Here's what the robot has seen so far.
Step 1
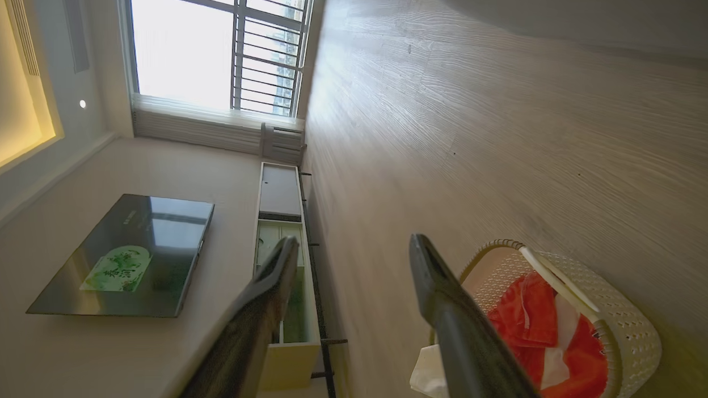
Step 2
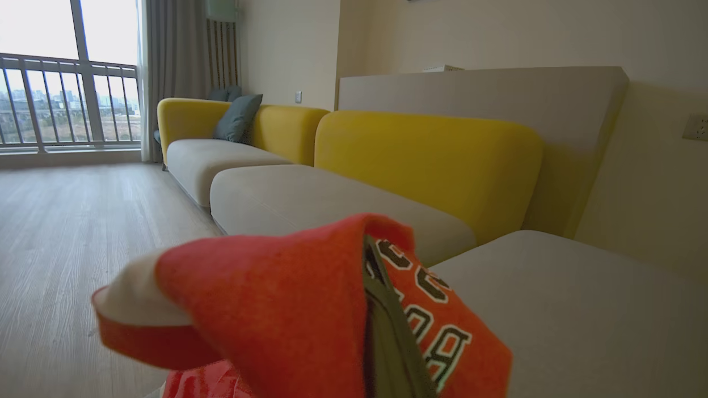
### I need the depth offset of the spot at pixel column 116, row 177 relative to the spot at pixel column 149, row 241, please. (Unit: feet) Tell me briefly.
About 3.1ft further away.

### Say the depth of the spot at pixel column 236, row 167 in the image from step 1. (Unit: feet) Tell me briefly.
Around 10.6ft.

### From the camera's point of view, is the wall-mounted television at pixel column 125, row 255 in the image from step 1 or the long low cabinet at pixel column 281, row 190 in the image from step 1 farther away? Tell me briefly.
The long low cabinet.

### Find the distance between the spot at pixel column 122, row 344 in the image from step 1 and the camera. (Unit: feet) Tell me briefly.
Somewhere near 4.6ft.

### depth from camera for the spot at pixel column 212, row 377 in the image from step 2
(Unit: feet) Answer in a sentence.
It's 0.8ft away.

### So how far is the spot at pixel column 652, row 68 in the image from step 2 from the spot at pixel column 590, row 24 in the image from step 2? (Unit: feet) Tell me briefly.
Around 1.0ft.

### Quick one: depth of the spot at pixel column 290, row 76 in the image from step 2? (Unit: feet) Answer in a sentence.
It's about 7.9ft away.

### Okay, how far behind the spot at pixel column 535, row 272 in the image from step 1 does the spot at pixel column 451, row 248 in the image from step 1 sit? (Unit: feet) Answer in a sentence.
It's 1.0ft farther away.

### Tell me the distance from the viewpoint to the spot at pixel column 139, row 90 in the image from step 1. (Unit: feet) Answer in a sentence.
I'd estimate 11.6ft.

